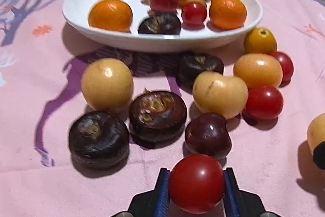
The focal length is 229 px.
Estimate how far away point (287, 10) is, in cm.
34.8
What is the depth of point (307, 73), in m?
0.233
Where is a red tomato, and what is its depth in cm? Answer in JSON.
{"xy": [196, 188], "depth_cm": 10.5}
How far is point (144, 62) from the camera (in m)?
0.214
